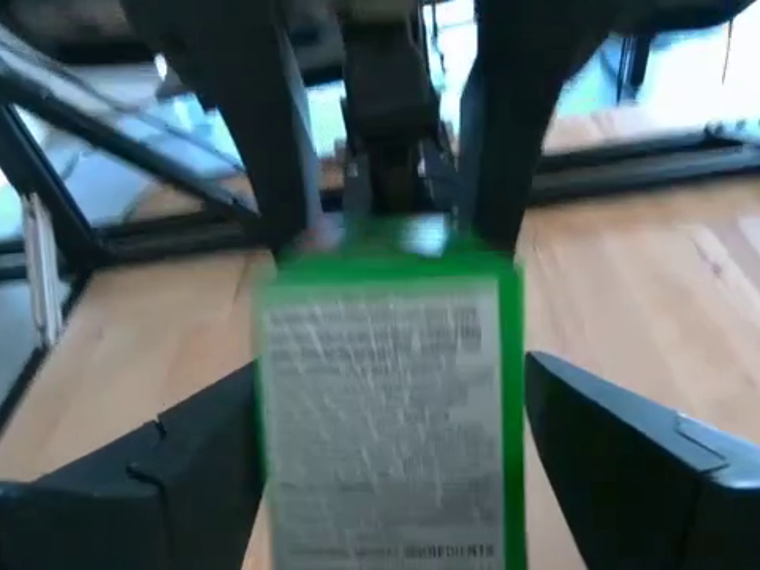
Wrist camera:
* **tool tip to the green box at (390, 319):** 3.6 cm
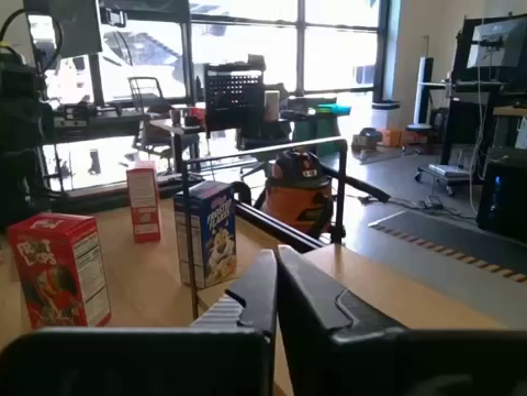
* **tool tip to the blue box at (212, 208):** 31.8 cm
